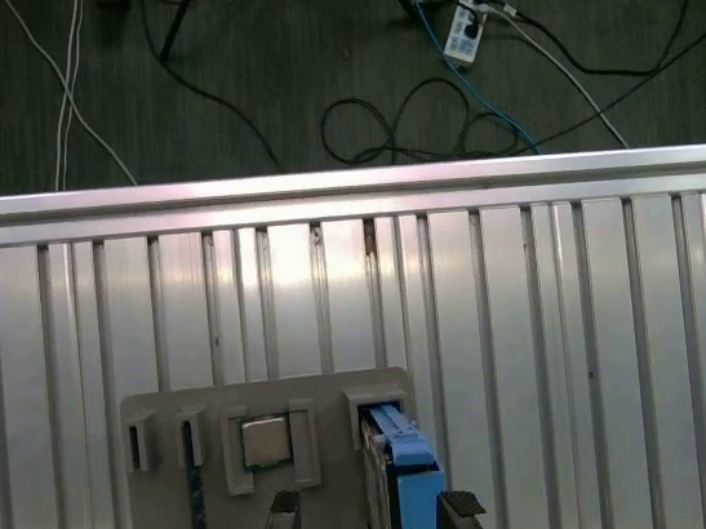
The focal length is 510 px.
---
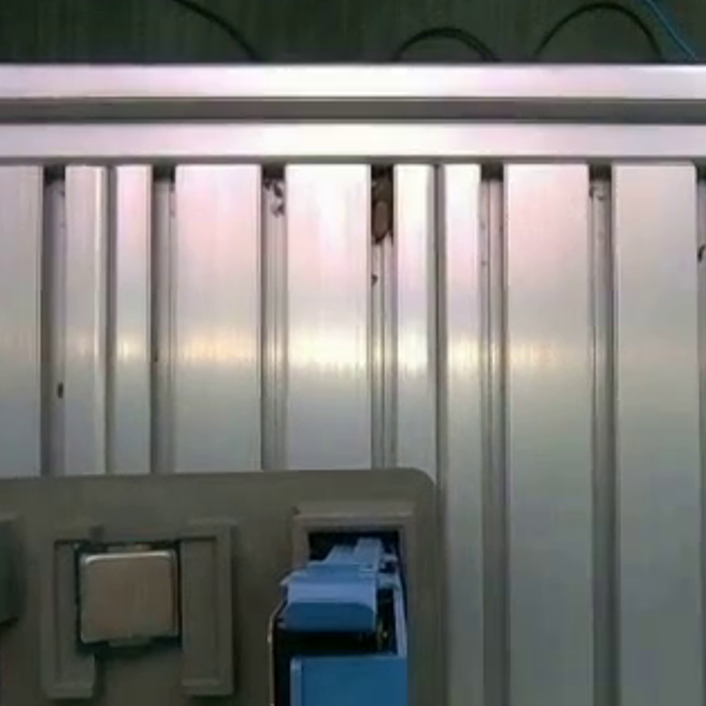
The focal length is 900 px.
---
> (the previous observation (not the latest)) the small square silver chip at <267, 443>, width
32 mm
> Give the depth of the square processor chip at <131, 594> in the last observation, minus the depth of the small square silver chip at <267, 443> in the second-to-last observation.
-54 mm
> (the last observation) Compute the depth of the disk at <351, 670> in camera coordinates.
162 mm
